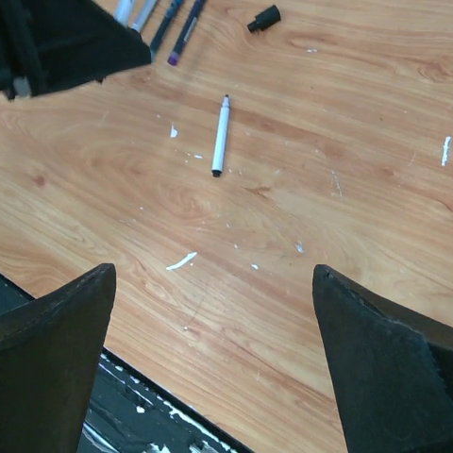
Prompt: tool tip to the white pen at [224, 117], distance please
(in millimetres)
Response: 250 mm

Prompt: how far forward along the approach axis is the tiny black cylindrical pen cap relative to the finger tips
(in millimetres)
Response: 316 mm

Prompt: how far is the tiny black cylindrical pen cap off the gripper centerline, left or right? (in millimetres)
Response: right: 61 mm

